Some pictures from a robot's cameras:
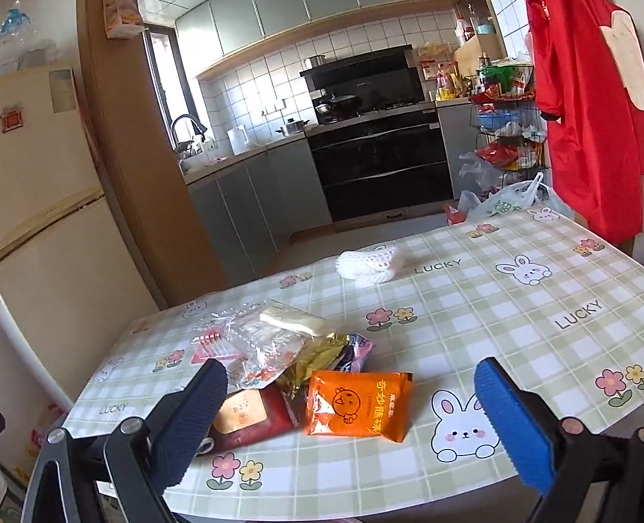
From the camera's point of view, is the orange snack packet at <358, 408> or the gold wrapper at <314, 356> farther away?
the gold wrapper

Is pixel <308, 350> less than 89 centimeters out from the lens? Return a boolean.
true

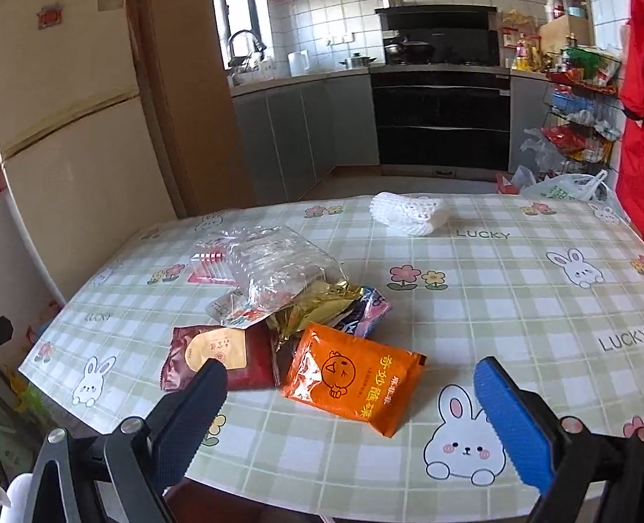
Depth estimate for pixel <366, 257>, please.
approximately 45.2 centimeters

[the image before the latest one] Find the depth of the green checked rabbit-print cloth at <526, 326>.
approximately 34.3 centimeters

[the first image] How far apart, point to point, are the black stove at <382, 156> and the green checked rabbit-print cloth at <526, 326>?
approximately 186.7 centimeters

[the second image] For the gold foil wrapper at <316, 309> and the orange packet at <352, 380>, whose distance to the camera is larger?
the gold foil wrapper

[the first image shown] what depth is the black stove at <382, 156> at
approximately 201.6 centimeters

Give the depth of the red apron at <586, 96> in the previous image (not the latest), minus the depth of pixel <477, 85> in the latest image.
-106.3 centimeters

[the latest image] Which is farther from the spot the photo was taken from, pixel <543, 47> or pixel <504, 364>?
pixel <543, 47>

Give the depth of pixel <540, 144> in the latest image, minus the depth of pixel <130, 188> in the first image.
32.5 centimeters

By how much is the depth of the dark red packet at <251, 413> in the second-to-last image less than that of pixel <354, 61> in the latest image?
173.9 centimeters

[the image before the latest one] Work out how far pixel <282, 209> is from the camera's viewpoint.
approximately 228.3 centimeters

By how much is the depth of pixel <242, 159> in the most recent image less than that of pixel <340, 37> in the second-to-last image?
96.7 centimeters

